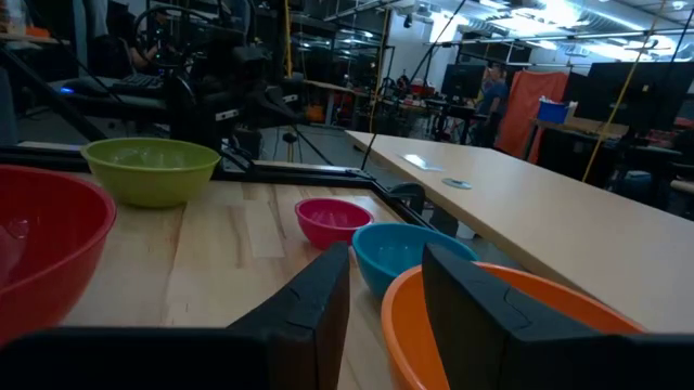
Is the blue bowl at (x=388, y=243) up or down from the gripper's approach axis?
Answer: down
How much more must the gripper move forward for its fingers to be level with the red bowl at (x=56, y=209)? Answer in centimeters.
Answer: 19.9 centimeters
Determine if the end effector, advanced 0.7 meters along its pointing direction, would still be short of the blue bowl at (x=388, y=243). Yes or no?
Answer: no
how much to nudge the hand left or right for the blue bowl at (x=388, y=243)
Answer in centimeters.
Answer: right by 4.0 centimeters
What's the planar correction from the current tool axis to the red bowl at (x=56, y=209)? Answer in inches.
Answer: left by 11.0 inches; down by 2.7 inches
